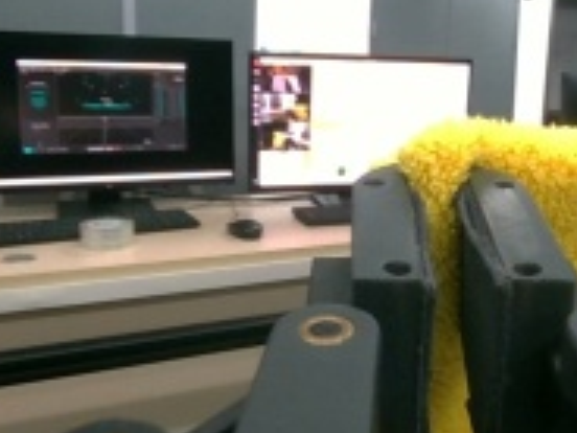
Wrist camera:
<question>depth of pixel 290,177</question>
<answer>1.78 metres</answer>
<question>How far does the wooden desk at 108,258 lie from the point of view of this shot?</question>
<answer>1.34 metres</answer>
<question>Check: pixel 540,108 nearer than 3.3 metres to camera? (yes/no)</question>
<answer>no</answer>
<question>Distance of pixel 544,20 from the lens?</question>
<answer>5.51 metres</answer>
<question>distance camera pixel 148,290</question>
<answer>1.30 metres</answer>
<question>Camera distance of pixel 330,167?</question>
<answer>1.80 metres</answer>
